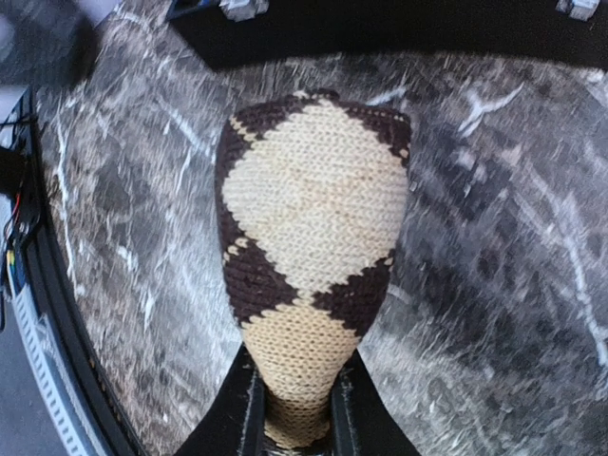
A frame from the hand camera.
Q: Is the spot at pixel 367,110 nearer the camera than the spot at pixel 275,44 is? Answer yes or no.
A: yes
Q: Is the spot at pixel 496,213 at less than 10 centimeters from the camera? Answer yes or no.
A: no
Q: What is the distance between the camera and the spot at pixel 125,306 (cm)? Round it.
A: 24
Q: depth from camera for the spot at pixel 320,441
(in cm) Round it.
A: 6
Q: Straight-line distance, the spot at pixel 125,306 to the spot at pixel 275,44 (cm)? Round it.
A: 24
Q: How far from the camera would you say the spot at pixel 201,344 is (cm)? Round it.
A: 22
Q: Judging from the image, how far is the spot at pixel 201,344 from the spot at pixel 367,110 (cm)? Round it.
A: 21
